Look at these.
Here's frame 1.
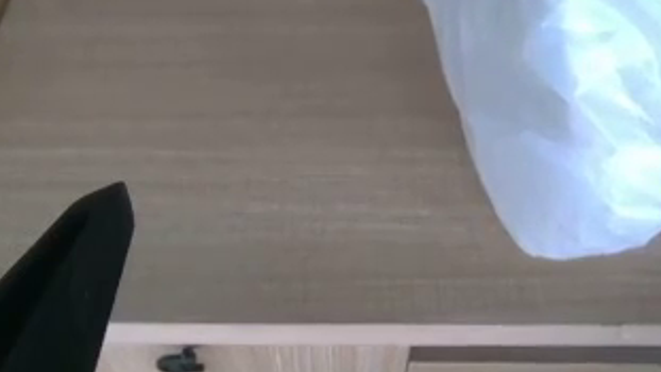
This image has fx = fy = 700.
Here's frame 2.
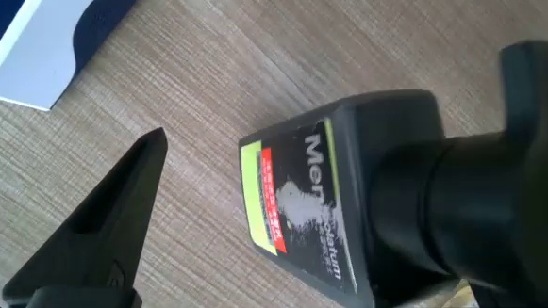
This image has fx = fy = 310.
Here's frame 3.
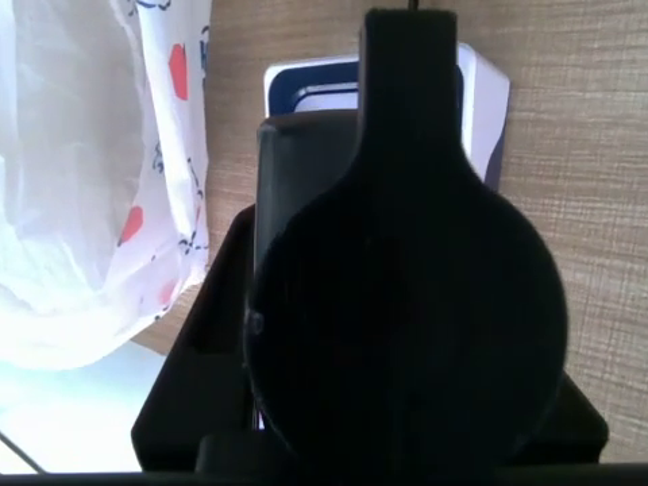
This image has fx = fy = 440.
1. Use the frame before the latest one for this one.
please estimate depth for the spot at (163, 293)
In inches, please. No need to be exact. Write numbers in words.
Seven inches.
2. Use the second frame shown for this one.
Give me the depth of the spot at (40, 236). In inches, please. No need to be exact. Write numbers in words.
Seven inches.
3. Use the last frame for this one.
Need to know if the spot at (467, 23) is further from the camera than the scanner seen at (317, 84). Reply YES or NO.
YES.
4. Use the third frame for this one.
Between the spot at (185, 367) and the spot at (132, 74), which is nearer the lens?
The spot at (185, 367).
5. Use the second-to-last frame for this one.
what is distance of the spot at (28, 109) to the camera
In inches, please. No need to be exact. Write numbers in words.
Six inches.
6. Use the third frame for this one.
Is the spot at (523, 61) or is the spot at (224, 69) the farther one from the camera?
The spot at (224, 69).
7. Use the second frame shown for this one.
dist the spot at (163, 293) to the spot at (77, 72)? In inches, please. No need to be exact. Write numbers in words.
Five inches.
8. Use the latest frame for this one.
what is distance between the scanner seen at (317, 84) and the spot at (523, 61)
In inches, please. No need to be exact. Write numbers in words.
Four inches.
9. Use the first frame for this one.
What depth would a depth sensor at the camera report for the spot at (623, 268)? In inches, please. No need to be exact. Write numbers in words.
Seventeen inches.
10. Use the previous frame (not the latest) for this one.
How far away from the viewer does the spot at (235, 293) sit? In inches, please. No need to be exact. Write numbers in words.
Seven inches.
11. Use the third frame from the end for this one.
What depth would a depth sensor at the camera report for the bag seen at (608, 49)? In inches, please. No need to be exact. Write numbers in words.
Thirteen inches.
